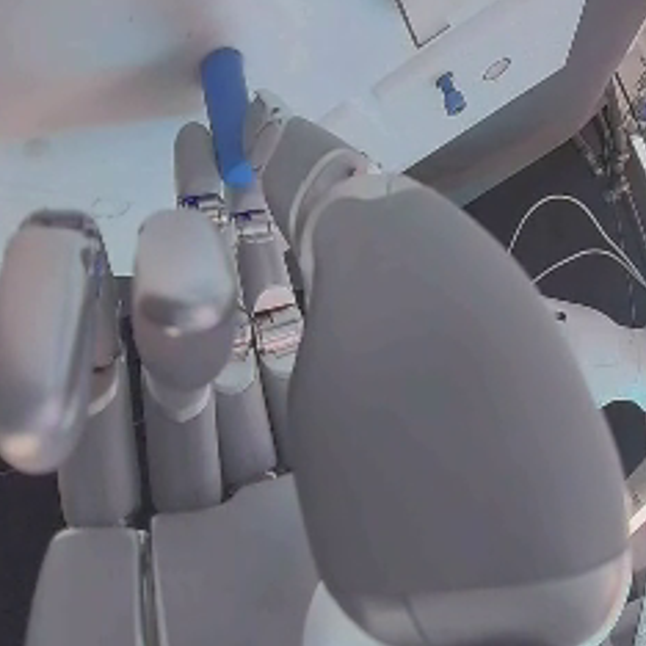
lens-to-spot at (614,241) distance:
60.9 cm.
the spot at (357,114) distance to camera:
20.8 cm.
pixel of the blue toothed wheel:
Not in frame.
small blue pin pixel:
(224,109)
